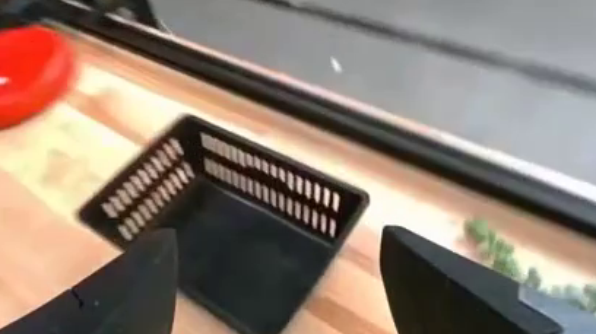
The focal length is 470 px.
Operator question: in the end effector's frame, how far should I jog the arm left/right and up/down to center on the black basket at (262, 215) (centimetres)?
0.5 cm to the right and 10.5 cm down

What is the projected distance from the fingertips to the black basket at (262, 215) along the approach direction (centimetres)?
22.4 cm

